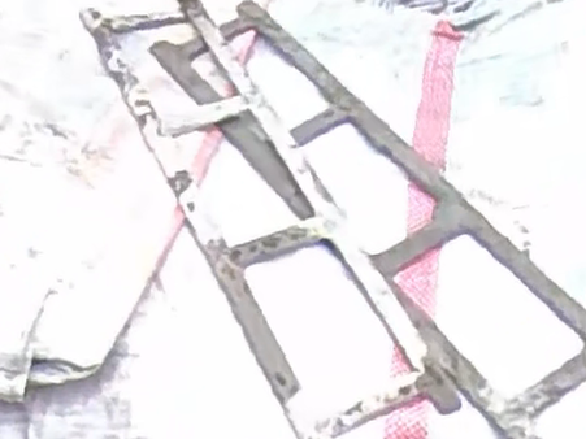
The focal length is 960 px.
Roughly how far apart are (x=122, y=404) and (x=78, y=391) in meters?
0.03

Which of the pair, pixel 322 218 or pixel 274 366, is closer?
pixel 274 366

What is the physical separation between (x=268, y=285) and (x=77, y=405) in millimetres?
127

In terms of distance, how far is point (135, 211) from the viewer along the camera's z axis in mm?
565

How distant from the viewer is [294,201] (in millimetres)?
605

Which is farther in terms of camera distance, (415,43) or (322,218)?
(415,43)

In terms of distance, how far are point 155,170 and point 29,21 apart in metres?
0.18

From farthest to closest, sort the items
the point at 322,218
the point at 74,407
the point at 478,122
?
the point at 478,122 > the point at 322,218 > the point at 74,407

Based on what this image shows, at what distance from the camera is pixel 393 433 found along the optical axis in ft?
1.66

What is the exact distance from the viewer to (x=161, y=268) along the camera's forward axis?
0.55 metres

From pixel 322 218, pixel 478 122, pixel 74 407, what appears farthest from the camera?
pixel 478 122

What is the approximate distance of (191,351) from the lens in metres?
0.52

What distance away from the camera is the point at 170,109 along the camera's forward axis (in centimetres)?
64.0

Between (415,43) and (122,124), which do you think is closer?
(122,124)

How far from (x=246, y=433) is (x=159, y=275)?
0.10 metres

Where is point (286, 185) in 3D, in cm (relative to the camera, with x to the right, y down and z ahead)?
(-0.4, -2.2, 61.2)

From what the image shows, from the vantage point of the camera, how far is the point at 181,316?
53.6 centimetres

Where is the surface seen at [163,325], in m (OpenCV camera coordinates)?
(-0.071, 0.058, 0.529)

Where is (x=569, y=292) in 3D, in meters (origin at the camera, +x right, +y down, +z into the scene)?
(0.158, 0.042, 0.555)

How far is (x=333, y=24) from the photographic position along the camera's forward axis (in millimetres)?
716

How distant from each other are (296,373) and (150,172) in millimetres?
167

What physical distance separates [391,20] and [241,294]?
0.898ft

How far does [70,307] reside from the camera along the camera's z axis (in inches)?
19.60
